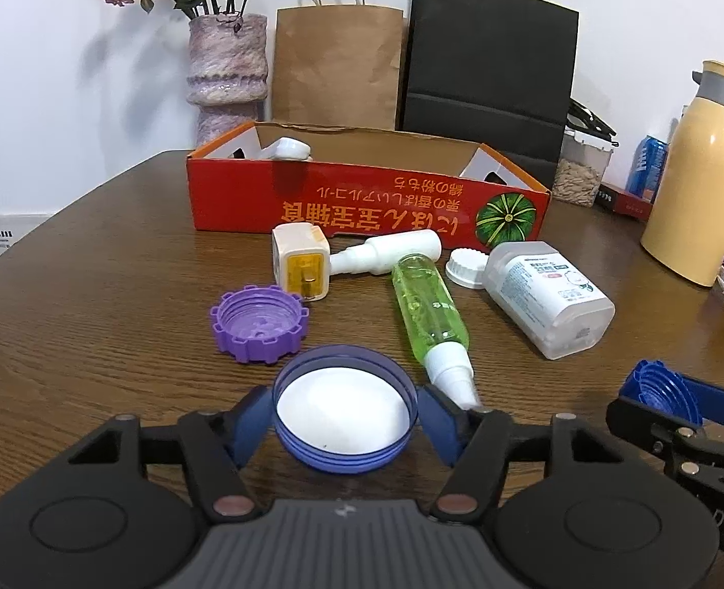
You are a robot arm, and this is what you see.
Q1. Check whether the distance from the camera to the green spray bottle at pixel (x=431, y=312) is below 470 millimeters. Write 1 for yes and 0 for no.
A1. 1

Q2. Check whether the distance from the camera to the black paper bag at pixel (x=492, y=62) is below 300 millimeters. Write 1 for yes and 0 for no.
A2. 0

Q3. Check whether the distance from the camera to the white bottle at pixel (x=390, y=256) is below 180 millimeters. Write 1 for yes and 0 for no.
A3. 0

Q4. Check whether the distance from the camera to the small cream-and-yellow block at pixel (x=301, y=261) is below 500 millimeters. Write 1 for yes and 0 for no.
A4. 1

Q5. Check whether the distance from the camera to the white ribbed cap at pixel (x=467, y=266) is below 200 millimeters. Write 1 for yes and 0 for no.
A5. 0

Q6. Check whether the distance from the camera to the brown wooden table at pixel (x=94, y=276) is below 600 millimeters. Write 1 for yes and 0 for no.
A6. 1

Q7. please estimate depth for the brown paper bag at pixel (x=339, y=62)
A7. About 500 millimeters

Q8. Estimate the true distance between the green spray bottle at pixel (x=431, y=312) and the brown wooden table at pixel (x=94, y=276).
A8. About 255 millimeters

